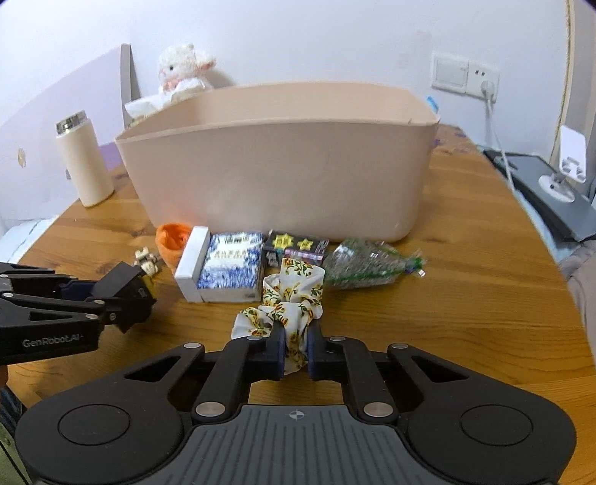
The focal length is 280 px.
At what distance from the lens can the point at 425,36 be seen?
0.467 meters

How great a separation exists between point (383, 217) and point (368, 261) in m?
0.045

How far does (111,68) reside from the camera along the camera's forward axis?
22.11 inches

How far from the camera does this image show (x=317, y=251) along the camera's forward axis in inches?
8.72

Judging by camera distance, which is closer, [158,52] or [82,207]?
[82,207]

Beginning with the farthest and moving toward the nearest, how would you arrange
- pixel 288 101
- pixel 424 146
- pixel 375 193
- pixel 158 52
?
pixel 158 52 > pixel 288 101 > pixel 375 193 > pixel 424 146

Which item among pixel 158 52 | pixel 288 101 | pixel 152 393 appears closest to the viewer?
pixel 152 393

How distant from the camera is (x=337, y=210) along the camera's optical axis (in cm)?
22.5

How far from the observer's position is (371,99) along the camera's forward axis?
12.98 inches

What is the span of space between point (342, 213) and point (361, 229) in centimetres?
2.4

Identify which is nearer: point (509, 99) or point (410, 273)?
point (410, 273)

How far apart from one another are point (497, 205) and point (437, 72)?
40.8 centimetres

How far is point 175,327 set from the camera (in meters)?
0.199

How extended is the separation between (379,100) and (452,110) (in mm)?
385

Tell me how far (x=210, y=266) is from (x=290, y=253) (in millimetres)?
64

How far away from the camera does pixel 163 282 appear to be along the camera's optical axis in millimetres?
238

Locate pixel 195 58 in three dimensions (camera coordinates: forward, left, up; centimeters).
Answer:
(52.3, 23.3, 42.6)

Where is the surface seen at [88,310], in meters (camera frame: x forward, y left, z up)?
(0.128, 0.122, -0.037)

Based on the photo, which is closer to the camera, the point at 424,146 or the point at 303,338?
the point at 303,338

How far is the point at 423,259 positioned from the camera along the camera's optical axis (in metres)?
0.240

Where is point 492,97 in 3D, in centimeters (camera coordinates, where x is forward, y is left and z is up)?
(50.2, -46.9, 36.2)

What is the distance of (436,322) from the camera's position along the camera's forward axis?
188 millimetres

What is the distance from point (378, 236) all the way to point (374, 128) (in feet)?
0.325
